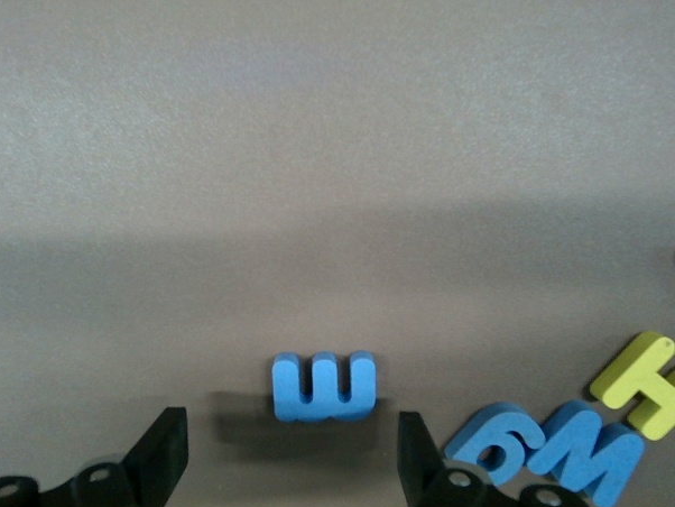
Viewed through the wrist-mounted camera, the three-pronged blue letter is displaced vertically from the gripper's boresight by 2.2 cm up.
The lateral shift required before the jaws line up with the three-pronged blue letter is 1.2 cm right.
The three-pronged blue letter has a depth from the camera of 15.5 cm.
